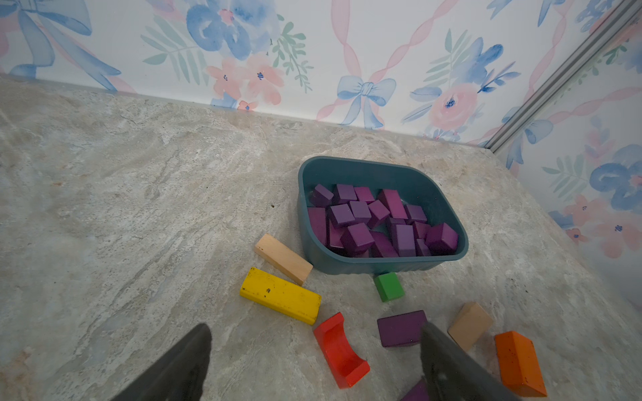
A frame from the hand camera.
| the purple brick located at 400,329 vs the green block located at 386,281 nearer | purple brick |
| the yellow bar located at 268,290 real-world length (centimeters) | 8.9 |
